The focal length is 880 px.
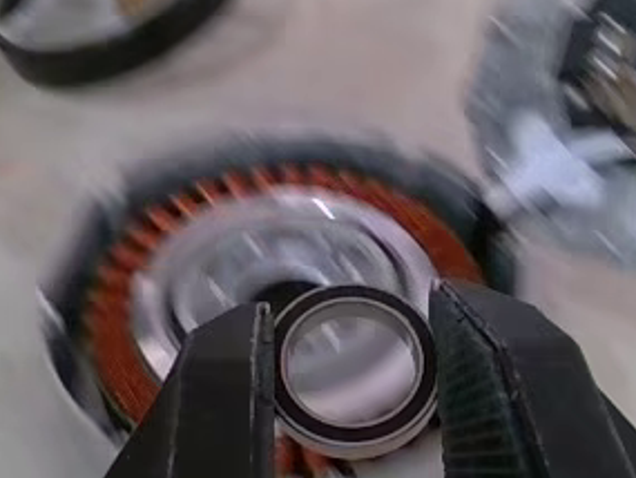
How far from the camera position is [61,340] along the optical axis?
163mm

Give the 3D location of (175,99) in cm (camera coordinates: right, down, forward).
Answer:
(-4.2, -4.1, 25.6)

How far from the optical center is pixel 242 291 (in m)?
0.173

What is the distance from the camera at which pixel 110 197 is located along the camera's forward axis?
0.622 feet

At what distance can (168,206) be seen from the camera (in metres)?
0.194

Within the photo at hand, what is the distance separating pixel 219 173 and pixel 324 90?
0.065 m

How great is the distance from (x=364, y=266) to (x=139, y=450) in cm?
10.6

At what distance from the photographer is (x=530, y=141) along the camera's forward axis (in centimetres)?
17.6

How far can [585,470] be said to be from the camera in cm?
6.5

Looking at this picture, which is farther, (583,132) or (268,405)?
(583,132)

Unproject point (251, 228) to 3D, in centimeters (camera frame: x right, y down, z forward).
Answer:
(-1.4, -0.2, 18.5)

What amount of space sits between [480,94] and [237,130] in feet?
0.260

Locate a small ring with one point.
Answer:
(353, 369)

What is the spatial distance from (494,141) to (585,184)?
0.022m

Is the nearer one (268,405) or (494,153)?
(268,405)

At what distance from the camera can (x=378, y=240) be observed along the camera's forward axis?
0.180 metres

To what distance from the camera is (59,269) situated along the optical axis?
17.4 centimetres
